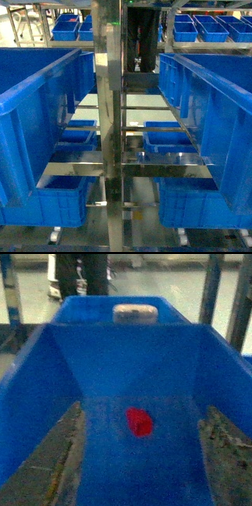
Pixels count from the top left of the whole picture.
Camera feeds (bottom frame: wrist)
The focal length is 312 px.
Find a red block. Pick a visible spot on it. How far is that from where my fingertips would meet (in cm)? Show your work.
Where the fingertips would meet: pixel (140, 412), depth: about 10.1 cm
Red block: pixel (139, 422), depth: about 57.4 cm
Ahead = object depth - fingertip depth = 57.4 - 10.1 = 47.3 cm
Right of the fingertips: about 3.9 cm
Down from the fingertips: about 12.5 cm
Straight-line distance = sqrt(ahead^2 + right^2 + down^2) = sqrt(47.3^2 + 3.9^2 + 12.5^2) = 49.1 cm
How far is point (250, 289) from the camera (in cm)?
92.9
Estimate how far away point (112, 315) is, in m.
1.061
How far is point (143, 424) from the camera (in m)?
0.576
